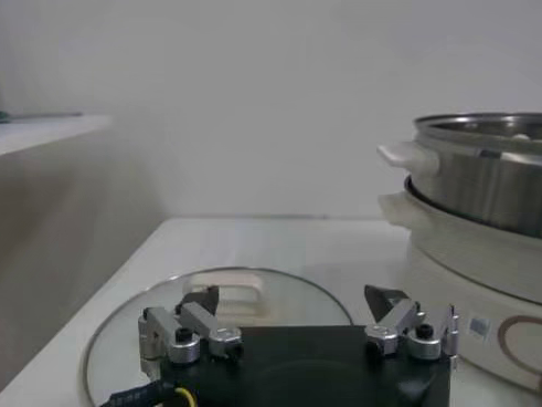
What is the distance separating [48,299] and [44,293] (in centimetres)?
1.5

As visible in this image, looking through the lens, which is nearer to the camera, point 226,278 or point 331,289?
point 226,278

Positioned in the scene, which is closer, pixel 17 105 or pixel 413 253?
pixel 413 253

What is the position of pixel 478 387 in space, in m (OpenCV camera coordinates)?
(0.187, 0.165, 0.320)

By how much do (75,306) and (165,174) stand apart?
1.294ft

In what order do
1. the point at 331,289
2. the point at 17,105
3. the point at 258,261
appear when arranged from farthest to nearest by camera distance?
the point at 17,105, the point at 258,261, the point at 331,289

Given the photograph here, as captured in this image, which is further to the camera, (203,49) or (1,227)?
(1,227)

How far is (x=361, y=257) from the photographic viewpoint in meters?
0.57

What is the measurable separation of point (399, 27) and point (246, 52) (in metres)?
0.27

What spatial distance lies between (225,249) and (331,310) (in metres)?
0.23

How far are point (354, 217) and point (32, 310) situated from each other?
0.76 m

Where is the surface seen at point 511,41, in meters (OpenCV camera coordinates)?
(0.411, -0.276, 0.613)

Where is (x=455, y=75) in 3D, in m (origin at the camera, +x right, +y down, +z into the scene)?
(0.326, -0.225, 0.635)

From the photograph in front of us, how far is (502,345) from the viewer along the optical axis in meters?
0.31

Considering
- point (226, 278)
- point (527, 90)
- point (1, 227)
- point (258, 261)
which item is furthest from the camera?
point (1, 227)

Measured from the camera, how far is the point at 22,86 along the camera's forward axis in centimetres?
68.1

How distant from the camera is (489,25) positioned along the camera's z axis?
0.61 metres

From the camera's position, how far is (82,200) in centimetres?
74.7

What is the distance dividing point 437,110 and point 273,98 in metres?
0.30

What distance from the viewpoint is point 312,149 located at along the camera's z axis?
0.69 metres

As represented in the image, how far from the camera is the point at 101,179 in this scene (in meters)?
0.73

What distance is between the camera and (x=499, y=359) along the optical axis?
0.31m

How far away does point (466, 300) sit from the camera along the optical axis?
328 mm
